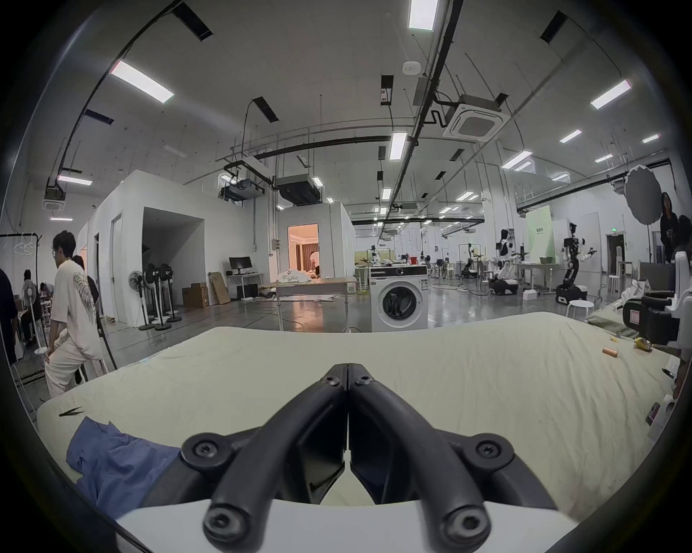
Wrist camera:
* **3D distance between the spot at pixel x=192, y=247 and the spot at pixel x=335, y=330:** 480 centimeters
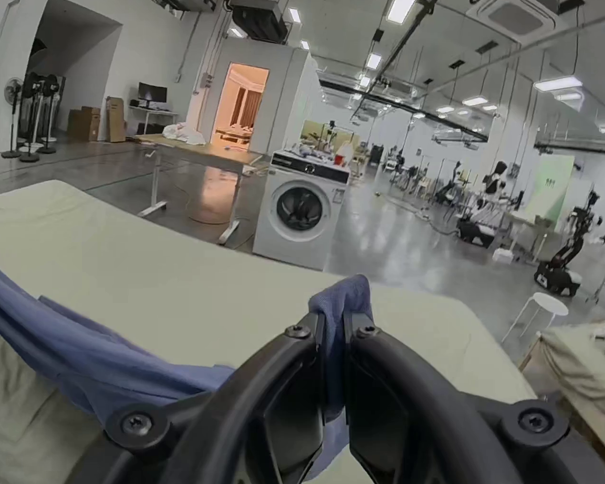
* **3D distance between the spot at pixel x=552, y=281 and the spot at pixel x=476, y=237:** 170 centimeters
